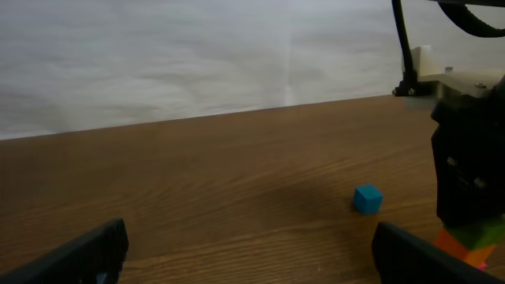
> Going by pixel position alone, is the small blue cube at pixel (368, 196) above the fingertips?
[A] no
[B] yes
B
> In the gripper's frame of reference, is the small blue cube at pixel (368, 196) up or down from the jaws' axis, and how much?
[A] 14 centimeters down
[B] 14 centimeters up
A
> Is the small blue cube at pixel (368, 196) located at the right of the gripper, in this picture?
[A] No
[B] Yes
B
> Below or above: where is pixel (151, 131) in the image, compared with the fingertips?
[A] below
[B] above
B
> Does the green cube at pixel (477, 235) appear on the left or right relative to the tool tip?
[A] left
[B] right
B
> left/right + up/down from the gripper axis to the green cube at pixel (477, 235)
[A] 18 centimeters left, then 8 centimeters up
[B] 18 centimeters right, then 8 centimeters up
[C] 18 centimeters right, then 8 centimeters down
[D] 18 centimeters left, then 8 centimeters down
C
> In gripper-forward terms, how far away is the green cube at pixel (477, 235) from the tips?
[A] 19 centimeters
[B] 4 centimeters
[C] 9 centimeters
C
